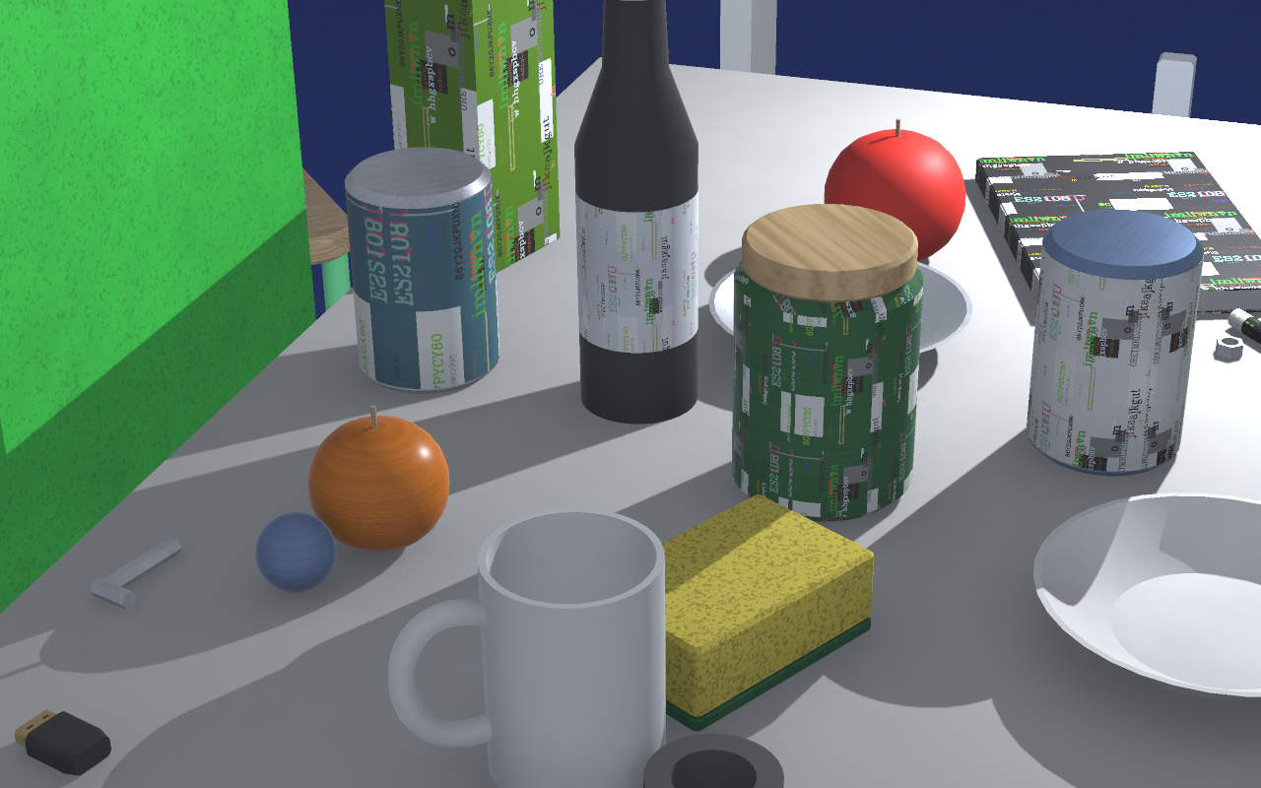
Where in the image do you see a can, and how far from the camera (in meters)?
(1113, 341), 0.985 meters

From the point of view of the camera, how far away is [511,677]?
0.79m

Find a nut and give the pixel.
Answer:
(1229, 347)

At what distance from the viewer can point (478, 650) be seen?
2.957ft

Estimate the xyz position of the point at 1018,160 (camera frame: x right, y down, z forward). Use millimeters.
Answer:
(242, -146, 1340)

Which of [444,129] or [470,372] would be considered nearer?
[470,372]

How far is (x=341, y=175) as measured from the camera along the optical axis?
11.743 feet

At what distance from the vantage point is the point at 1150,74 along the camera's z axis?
13.024 feet

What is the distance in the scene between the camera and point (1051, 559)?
91.6 centimetres

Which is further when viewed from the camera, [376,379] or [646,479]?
[376,379]

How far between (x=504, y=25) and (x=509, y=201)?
104 mm

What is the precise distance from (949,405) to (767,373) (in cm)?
16.4

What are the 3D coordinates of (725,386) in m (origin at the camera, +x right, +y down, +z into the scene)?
(0.049, -0.004, 1.109)

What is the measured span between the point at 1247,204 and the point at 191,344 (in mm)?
757

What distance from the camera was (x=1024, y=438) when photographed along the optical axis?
3.465ft

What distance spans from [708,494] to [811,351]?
4.14 inches

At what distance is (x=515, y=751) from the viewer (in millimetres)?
801

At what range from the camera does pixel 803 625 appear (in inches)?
34.40

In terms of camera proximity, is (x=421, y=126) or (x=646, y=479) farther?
(x=421, y=126)
